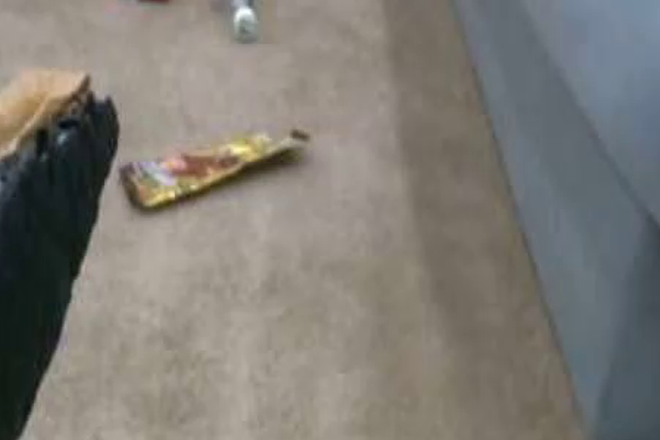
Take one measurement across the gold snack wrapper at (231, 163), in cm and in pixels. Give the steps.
Real size ≈ 22.0 cm
Edge pixels: (125, 189), (302, 147)
Apparent size = sqrt((302 - 125)^2 + (189 - 147)^2) = 182 px
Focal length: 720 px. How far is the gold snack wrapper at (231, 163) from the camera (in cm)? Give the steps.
Distance = focal length * real size / apparent size = 720 * 22.0 / 182 = 87.0 cm
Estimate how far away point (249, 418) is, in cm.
59.7
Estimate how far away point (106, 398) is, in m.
0.597
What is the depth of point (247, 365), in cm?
63.8
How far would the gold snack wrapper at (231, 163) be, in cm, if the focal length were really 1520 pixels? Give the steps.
Distance = focal length * real size / apparent size = 1520 * 22.0 / 182 = 183.7 cm
